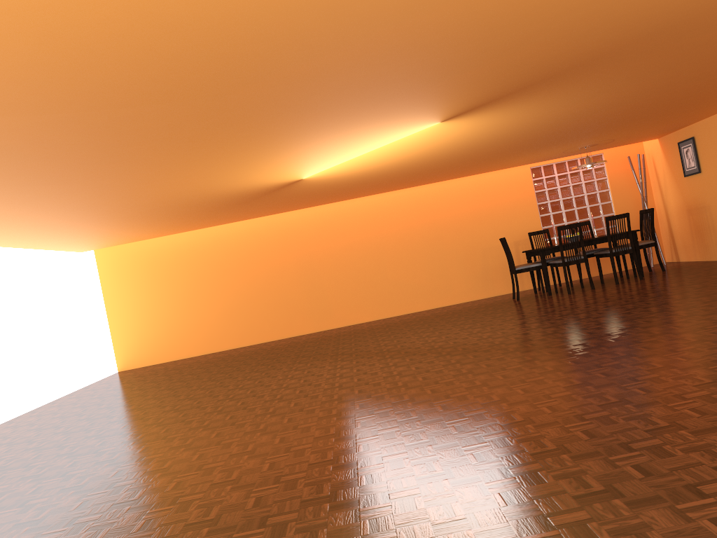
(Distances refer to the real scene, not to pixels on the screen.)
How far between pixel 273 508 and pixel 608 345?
8.30 feet

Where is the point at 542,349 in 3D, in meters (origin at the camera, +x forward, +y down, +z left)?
(4.19, 0.54, -1.24)

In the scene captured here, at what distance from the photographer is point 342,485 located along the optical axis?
2.30 m

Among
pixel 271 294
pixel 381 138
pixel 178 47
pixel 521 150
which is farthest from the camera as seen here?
pixel 271 294

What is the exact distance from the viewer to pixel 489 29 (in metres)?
2.79

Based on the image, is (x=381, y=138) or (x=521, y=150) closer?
(x=381, y=138)

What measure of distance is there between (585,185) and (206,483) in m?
7.68

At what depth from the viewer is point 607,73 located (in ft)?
13.4

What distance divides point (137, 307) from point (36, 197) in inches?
181

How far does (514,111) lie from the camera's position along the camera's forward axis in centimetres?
470

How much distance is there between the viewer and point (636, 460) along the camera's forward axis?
78.3 inches

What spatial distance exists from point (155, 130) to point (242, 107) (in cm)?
51

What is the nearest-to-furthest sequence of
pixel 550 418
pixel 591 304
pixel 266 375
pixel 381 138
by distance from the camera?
pixel 550 418
pixel 381 138
pixel 266 375
pixel 591 304

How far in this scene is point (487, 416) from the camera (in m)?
2.83

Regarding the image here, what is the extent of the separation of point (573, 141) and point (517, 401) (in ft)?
16.1

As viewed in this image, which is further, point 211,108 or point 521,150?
point 521,150

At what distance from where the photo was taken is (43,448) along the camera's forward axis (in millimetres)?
4180

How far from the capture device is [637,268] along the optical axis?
729cm

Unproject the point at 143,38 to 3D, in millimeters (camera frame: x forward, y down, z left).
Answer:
(2179, -807, 755)

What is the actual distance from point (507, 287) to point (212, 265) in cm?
423

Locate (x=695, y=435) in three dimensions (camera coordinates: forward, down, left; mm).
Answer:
(2102, 563, -1141)

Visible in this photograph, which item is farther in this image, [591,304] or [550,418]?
[591,304]

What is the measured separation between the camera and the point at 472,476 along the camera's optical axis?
2.13m
